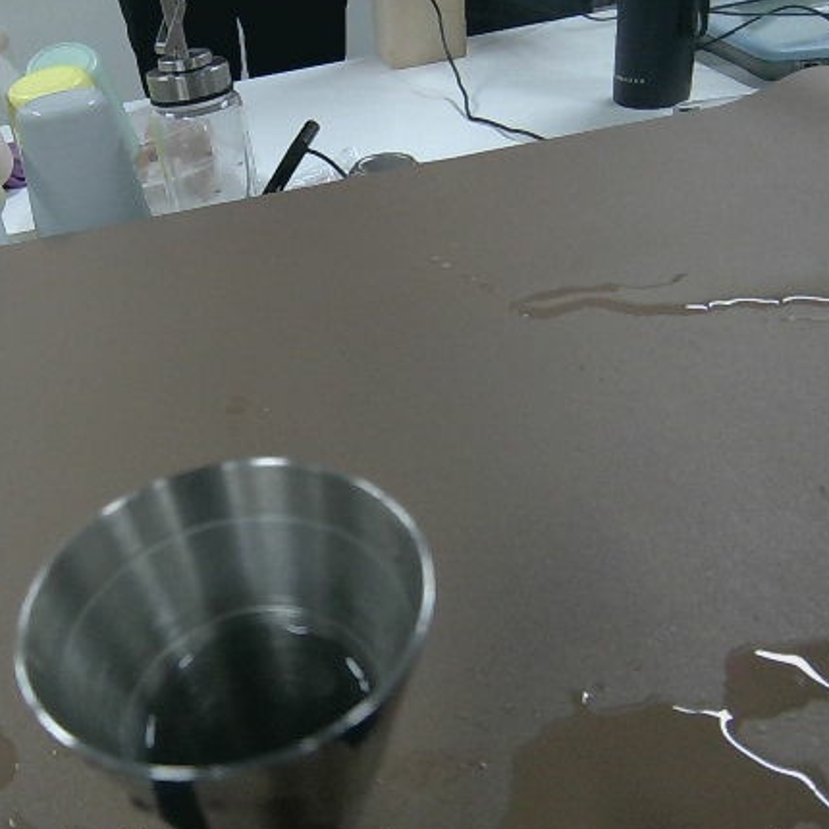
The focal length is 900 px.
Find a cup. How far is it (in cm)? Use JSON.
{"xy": [220, 639], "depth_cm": 12.9}
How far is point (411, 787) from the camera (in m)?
0.205
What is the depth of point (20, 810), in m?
0.214
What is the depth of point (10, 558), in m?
0.289
